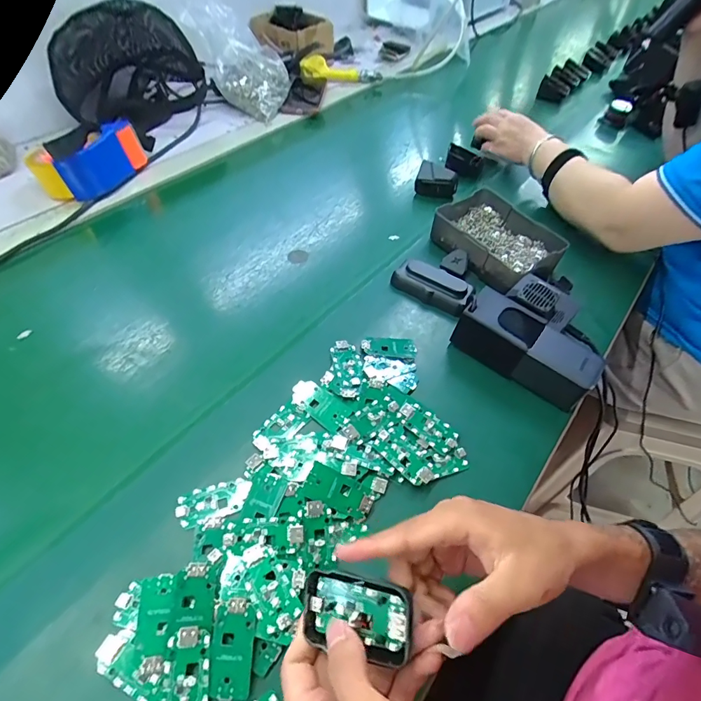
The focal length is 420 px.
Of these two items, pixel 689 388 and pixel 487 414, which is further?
pixel 689 388

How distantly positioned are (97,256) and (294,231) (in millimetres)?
352

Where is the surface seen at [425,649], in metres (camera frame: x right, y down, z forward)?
(0.043, 0.171, 0.225)

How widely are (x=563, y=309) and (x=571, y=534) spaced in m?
0.30

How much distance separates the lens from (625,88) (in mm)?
1132

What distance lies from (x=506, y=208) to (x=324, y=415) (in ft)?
1.41

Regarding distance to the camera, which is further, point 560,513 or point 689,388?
point 560,513

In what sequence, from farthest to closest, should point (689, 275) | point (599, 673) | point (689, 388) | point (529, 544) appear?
point (689, 388) → point (689, 275) → point (599, 673) → point (529, 544)

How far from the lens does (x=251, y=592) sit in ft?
1.03

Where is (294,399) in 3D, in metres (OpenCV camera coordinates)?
(-0.057, 0.052, 0.435)

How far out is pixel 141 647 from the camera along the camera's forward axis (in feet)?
0.98

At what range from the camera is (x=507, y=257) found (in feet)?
1.91

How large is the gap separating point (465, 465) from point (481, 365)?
13.2cm

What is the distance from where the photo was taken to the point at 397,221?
66.5cm

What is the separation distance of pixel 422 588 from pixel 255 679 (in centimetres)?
14.3

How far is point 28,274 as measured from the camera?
0.65 m

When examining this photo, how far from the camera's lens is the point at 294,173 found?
99.0cm

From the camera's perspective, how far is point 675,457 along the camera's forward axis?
75.4 centimetres

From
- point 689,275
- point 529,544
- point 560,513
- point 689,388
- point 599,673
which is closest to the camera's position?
point 529,544

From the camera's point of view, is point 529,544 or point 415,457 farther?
point 415,457

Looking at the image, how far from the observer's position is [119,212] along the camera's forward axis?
0.72 meters

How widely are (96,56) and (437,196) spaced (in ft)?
2.15

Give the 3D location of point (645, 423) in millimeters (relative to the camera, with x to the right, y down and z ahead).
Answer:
(545, 135, 733)
